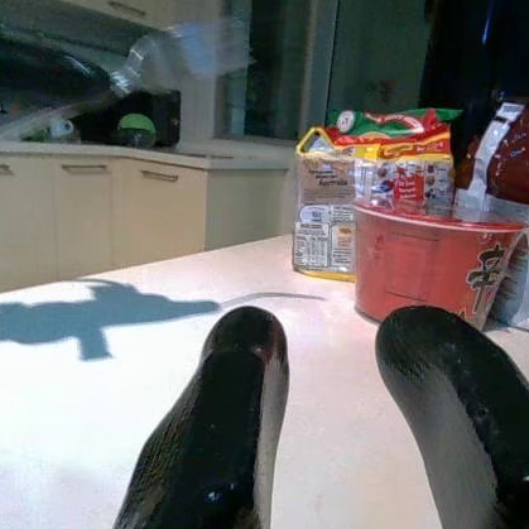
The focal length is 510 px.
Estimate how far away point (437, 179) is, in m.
0.45
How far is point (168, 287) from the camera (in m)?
0.42
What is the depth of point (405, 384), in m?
0.09
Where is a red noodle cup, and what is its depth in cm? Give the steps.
Pixel: (446, 263)
Endpoints: (357, 263), (502, 273)
Size in the image = √((502 − 357)² + (273 − 263)²) = 145 px
Actual size ≈ 10.2 cm
Depth = focal length × actual size / size in the image = 510 × 10.2 / 145 = 35.9 cm
